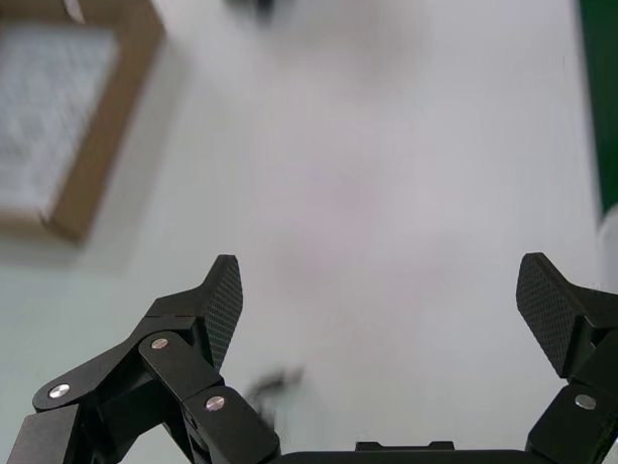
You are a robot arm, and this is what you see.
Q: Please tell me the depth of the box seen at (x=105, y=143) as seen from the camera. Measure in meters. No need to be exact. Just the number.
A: 0.40
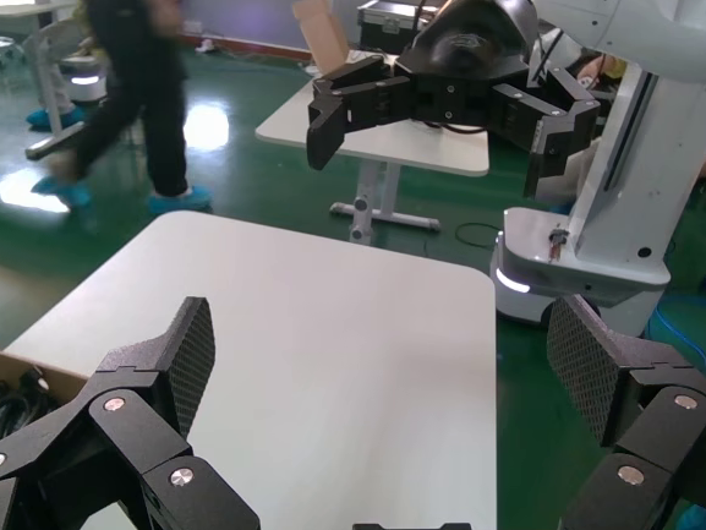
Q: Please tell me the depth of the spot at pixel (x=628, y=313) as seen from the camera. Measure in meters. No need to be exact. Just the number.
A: 1.97
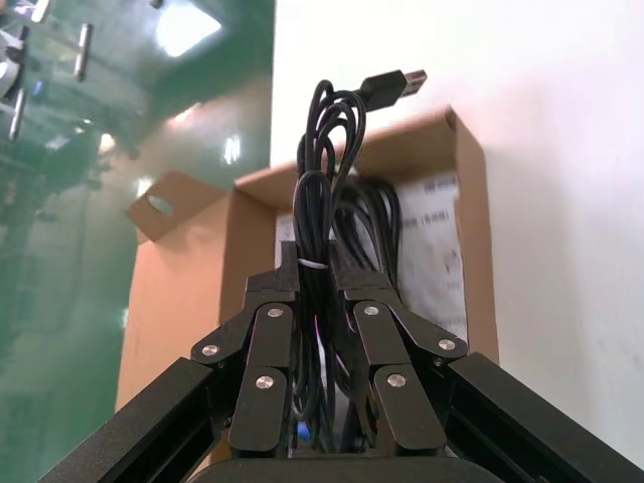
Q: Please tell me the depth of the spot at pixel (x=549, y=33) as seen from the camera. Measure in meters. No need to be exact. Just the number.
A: 0.29
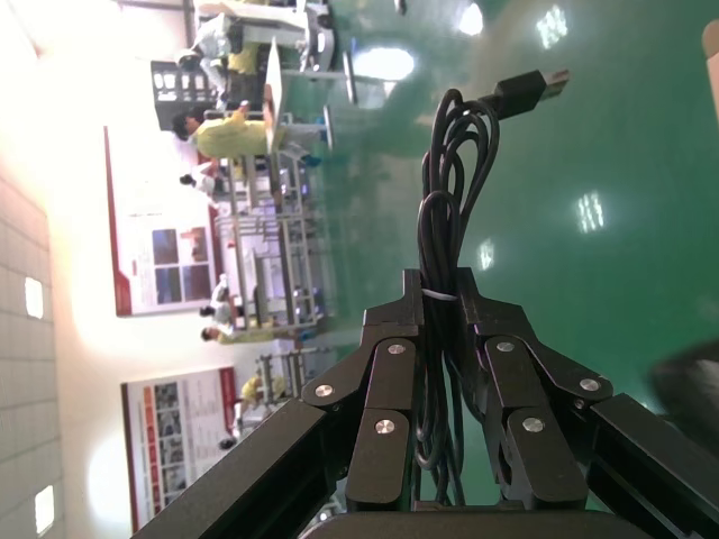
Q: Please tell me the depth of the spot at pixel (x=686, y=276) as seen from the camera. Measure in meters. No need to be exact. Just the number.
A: 0.68
